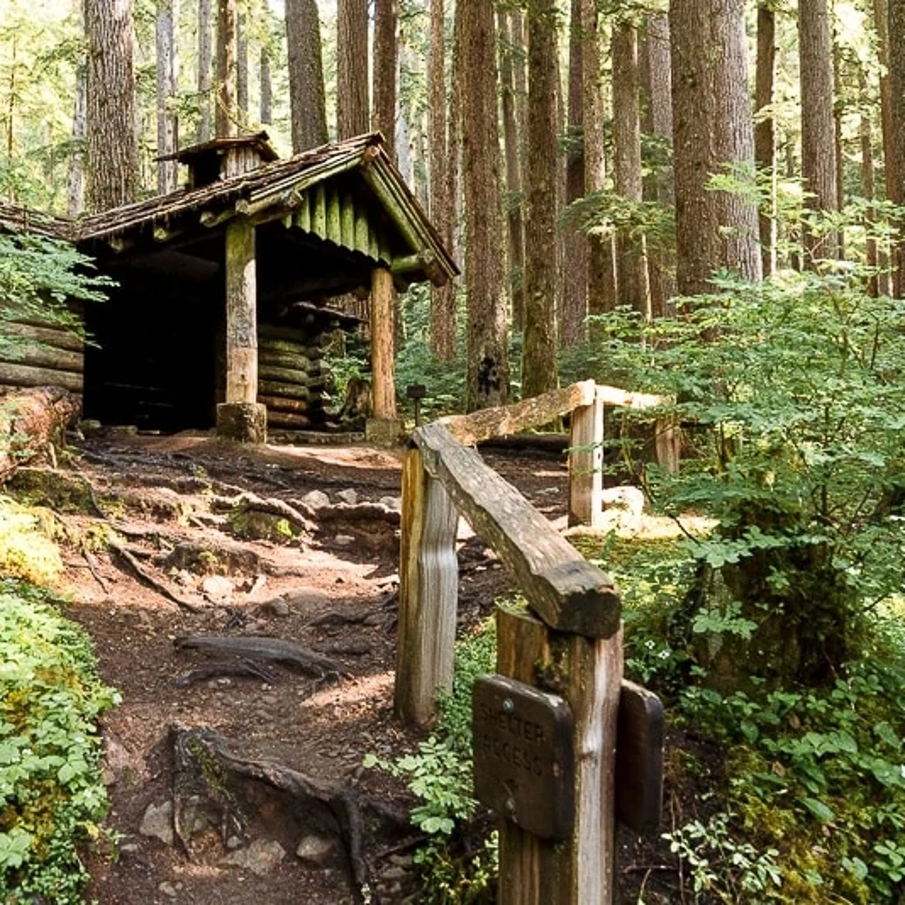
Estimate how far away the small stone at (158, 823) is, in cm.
317.4
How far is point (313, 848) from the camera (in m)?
3.08
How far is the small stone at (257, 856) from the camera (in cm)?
307.8
